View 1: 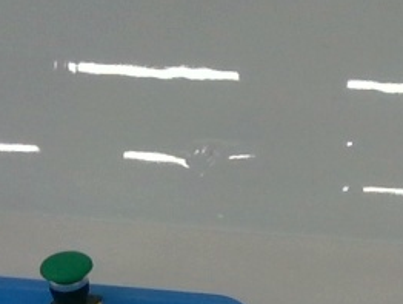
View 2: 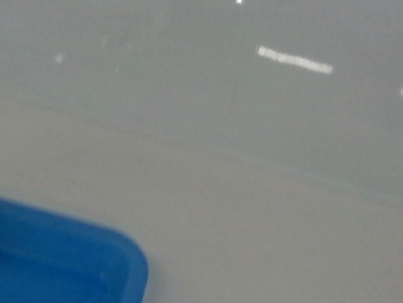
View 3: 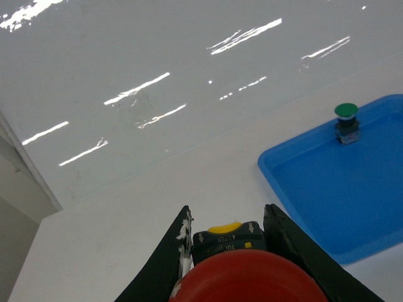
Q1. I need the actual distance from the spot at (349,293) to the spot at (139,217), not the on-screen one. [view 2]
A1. approx. 7.3 inches

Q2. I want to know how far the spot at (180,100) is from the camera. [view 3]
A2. approx. 25.8 inches

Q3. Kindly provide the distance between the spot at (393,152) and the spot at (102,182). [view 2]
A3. approx. 11.5 inches

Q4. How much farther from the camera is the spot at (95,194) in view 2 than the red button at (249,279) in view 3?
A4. 15.5 inches

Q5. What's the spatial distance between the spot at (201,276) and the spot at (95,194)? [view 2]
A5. approx. 4.6 inches

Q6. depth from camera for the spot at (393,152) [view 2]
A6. approx. 21.9 inches

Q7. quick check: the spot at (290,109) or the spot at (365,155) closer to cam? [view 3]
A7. the spot at (365,155)

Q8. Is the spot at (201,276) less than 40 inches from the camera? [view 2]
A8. yes

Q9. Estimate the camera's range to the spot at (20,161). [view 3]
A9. approx. 26.7 inches

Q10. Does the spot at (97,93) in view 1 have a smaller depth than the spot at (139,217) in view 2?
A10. no

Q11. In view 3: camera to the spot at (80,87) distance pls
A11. approx. 24.7 inches

